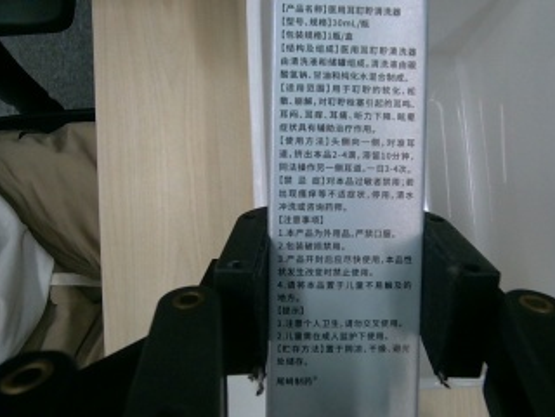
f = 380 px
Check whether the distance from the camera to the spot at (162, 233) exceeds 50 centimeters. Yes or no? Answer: No.
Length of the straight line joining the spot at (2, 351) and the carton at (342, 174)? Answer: Approximately 41.4 centimeters.
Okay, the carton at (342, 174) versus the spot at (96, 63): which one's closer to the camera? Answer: The carton at (342, 174), by the look of it.
